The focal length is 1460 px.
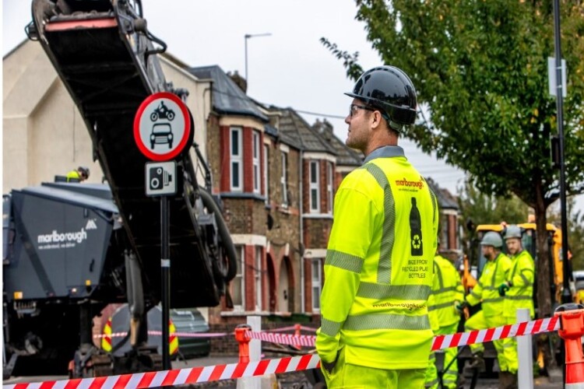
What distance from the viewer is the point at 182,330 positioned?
33.6 meters

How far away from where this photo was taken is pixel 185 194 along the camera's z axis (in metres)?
15.7

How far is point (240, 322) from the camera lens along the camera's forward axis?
42166mm

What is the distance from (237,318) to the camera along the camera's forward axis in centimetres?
4228

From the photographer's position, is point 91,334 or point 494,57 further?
point 494,57

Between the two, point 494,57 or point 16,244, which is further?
point 494,57

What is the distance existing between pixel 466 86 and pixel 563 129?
310 cm

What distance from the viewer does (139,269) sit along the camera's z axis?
16678 millimetres

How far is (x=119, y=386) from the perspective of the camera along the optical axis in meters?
7.97

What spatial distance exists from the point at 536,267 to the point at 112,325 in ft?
26.7

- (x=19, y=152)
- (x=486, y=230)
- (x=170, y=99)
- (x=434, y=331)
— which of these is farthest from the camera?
(x=19, y=152)

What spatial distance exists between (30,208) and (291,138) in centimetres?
3321

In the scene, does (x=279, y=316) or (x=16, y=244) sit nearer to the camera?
(x=16, y=244)

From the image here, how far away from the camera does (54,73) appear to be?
44.2m

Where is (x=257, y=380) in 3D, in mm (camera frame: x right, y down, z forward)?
(-248, 1334, 10435)

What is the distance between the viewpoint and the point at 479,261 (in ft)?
88.9

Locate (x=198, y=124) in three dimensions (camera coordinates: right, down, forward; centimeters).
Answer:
(-271, -204, 4213)

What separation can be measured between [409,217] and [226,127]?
37.3 meters

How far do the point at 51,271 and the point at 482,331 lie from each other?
9218 millimetres

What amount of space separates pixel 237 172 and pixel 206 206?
26.6 metres

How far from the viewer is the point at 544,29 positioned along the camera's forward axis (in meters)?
22.9

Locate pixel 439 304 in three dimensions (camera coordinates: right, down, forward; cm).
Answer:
(163, 122, 1615)

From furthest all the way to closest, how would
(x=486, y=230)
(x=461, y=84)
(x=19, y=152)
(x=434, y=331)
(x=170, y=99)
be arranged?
(x=19, y=152)
(x=486, y=230)
(x=461, y=84)
(x=434, y=331)
(x=170, y=99)
